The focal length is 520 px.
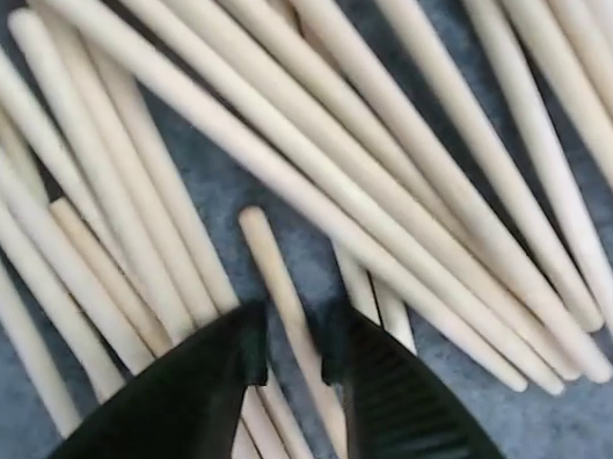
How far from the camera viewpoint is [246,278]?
0.127 meters

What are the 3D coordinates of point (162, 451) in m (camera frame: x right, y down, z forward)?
(-0.022, 0.034, 0.082)

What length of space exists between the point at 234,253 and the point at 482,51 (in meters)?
0.070

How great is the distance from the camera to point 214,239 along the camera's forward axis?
0.122m

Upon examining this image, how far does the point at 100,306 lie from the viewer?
0.121m

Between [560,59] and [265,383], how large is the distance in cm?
9.2

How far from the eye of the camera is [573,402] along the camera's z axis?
145mm

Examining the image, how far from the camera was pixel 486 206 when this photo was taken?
0.389 feet

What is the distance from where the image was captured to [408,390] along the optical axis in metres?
0.097

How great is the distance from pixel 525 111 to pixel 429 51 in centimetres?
2.5

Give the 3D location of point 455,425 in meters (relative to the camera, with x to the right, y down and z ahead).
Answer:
(0.024, 0.032, 0.088)

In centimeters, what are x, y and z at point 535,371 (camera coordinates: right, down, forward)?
(5.7, 3.5, 13.6)

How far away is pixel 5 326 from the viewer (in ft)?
0.402

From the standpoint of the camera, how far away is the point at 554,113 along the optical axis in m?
0.117

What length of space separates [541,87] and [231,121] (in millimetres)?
66

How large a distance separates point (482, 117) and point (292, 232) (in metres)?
0.048

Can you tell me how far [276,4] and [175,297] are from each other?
0.221 feet

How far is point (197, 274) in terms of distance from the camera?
122 mm
